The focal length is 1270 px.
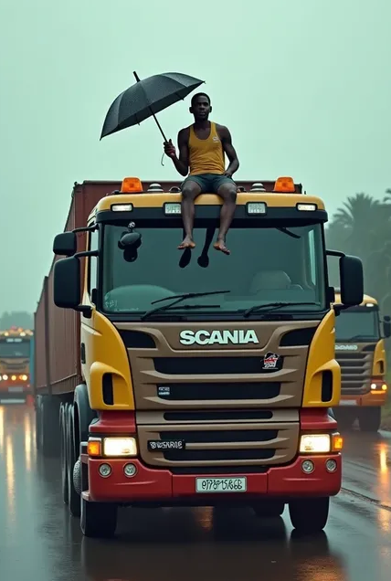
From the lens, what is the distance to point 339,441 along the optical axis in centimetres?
1015

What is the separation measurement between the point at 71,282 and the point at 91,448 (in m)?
1.35

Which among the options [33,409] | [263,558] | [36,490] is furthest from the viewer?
[33,409]

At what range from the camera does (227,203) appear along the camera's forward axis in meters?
10.2

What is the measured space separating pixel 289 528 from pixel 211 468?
161 centimetres

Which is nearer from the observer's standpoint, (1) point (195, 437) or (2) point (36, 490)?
(1) point (195, 437)

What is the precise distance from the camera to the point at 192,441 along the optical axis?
993 cm

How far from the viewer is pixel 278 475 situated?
391 inches

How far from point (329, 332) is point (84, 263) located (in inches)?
99.9

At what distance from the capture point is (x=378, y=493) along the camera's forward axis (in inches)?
554

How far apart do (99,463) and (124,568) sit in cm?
106

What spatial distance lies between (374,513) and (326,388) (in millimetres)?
2643

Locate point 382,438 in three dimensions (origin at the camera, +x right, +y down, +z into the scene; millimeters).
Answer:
(3717, 2935, 25184)

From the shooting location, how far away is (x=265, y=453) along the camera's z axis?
9990 mm

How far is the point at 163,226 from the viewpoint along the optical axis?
33.9 ft

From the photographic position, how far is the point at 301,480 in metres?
9.96

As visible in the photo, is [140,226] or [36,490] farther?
[36,490]

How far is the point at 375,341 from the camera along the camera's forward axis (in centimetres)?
2655

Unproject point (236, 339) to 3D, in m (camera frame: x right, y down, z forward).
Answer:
(0.32, 0.38, 9.86)

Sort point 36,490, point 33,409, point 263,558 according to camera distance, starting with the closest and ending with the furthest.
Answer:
point 263,558 → point 36,490 → point 33,409

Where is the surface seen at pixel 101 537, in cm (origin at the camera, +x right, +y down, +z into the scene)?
(-80, 211, 1079)

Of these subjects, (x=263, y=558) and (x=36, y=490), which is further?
(x=36, y=490)

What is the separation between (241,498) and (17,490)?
623cm
